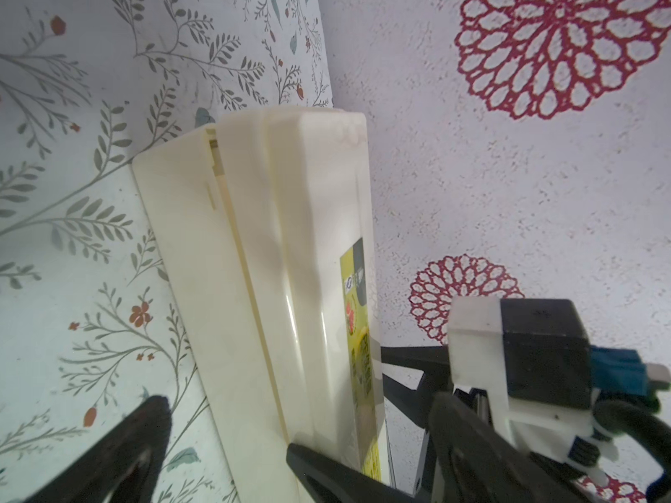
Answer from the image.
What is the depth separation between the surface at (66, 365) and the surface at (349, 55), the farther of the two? By about 30.3 centimetres.
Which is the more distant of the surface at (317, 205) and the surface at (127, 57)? Farther: the surface at (127, 57)
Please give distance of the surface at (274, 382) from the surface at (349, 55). approx 44.9 centimetres
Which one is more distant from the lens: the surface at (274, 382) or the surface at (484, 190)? The farther one is the surface at (484, 190).
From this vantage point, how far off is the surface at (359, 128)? Roughly 14.5 centimetres from the viewpoint.
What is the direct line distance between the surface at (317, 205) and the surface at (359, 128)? Somewhere around 5.6 centimetres.
